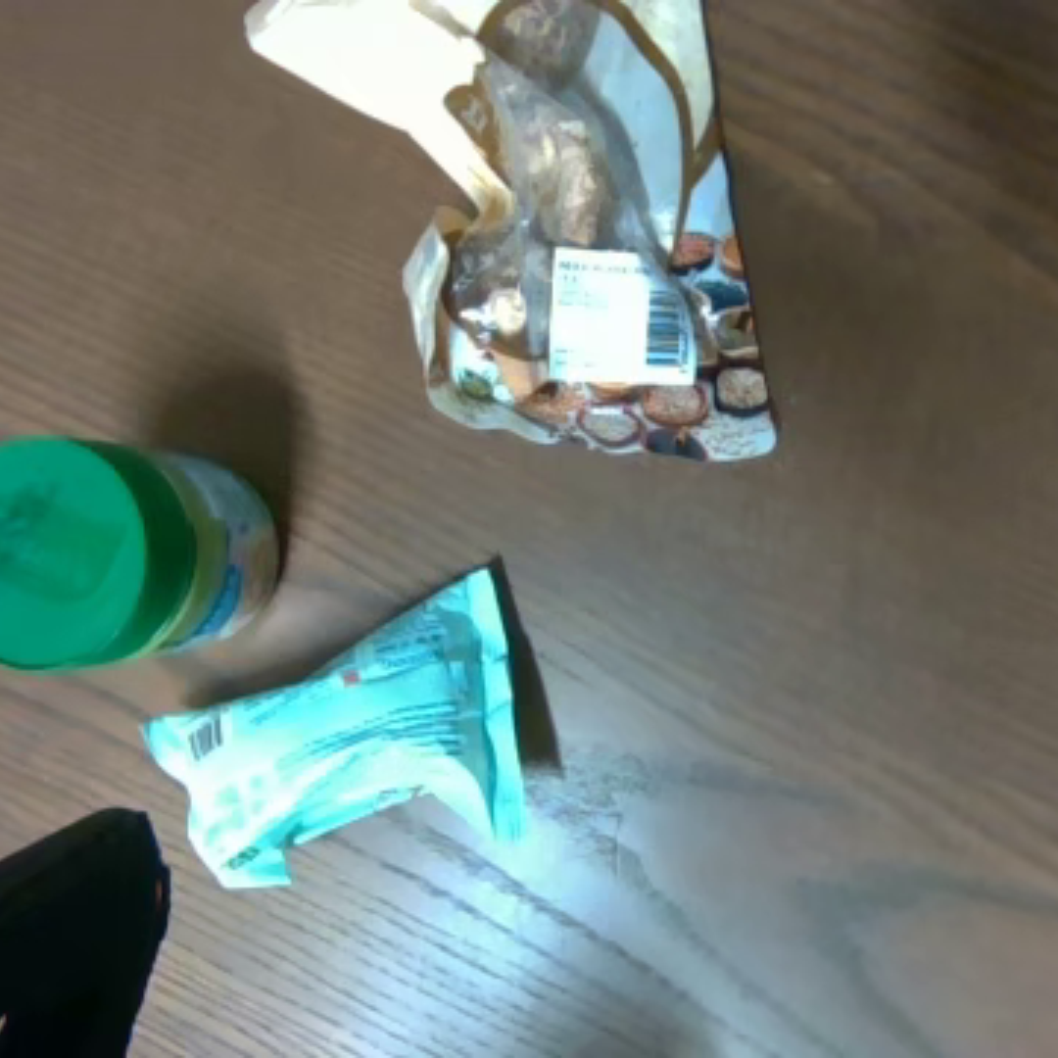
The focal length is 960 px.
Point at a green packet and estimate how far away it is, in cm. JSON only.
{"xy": [389, 730], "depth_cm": 29.0}
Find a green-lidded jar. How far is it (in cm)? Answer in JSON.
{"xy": [101, 542], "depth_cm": 25.8}
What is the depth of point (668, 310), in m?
0.305
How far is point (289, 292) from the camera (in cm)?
34.2
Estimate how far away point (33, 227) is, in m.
0.354
